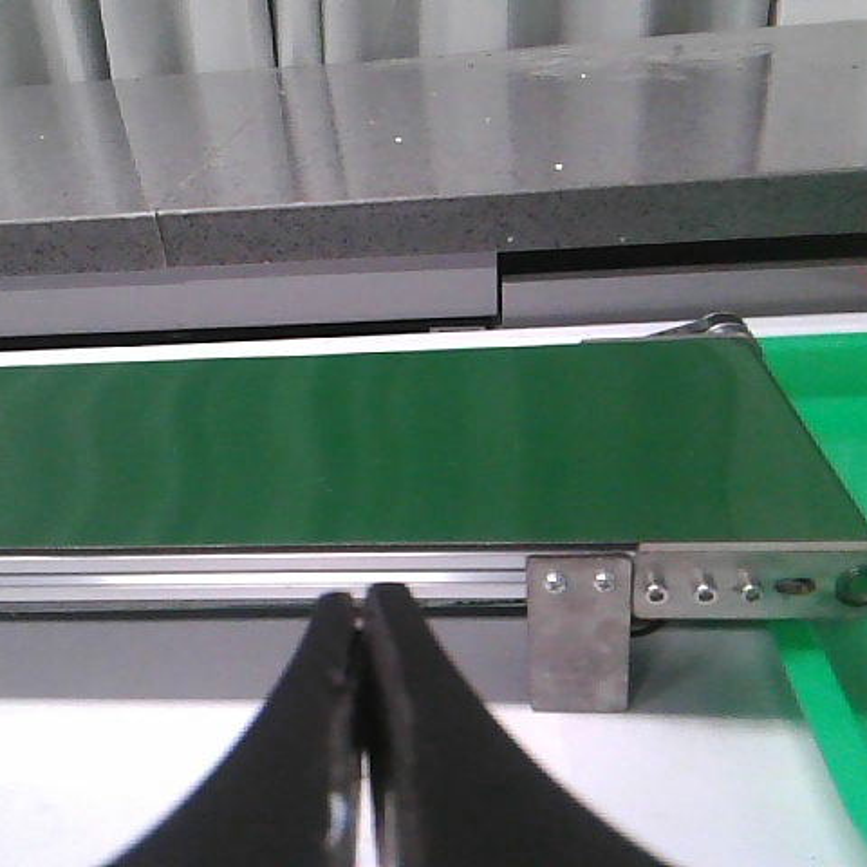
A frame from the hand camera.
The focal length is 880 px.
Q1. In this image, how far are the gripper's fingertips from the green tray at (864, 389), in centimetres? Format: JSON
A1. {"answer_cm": 43.4}

